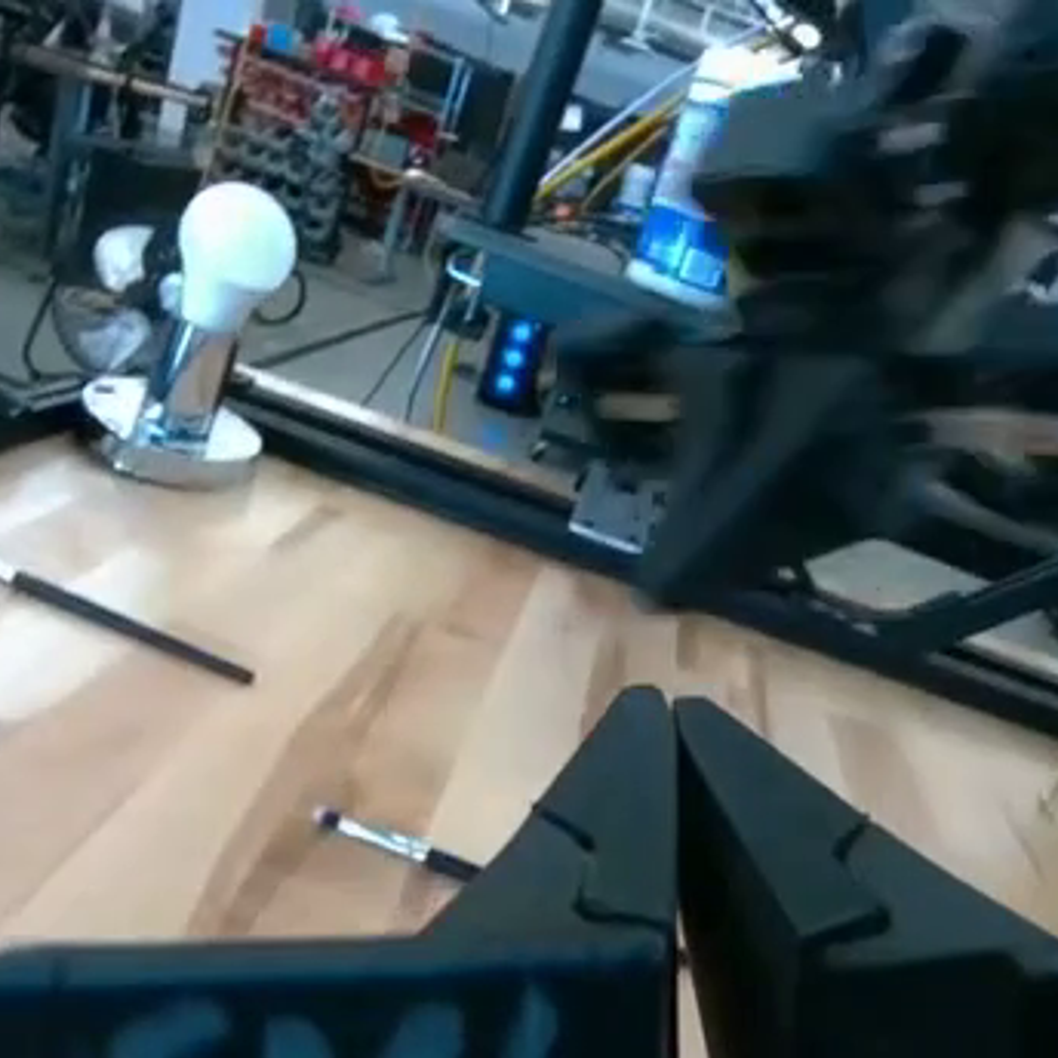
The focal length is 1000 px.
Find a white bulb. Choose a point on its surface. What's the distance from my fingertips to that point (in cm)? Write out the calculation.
Where the fingertips would meet: at (682, 737), depth ≈ 11.0 cm
White bulb: at (235, 229), depth ≈ 50.6 cm
Forward = object depth − fingertip depth = 50.6 − 11.0 = 39.6 cm
Right of the fingertips ≈ -19.1 cm
Down from the fingertips ≈ -18.9 cm
Distance = √(forward² + right² + down²) = √(39.6² + (-19.1)² + (-18.9)²) = 47.9 cm
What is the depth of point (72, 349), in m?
2.983
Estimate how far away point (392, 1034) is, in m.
0.036
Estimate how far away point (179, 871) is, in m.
0.286
